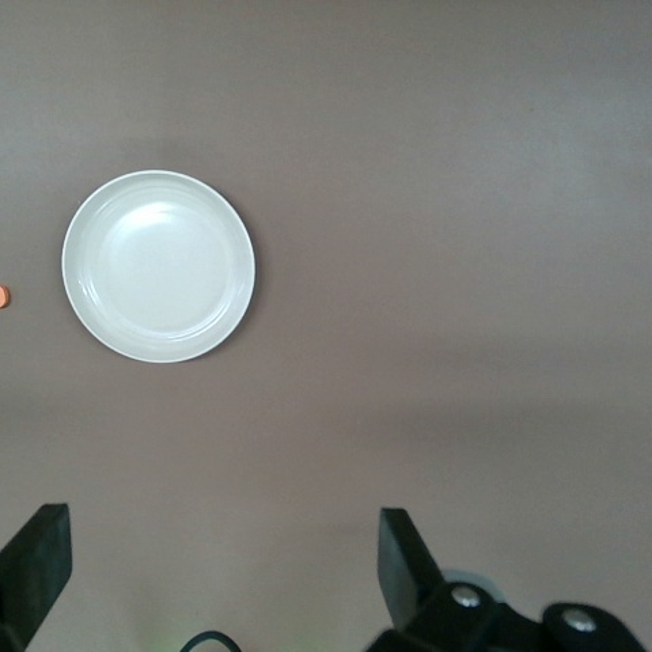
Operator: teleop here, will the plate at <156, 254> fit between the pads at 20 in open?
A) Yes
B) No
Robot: A) Yes
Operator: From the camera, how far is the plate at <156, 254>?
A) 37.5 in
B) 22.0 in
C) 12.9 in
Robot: B) 22.0 in
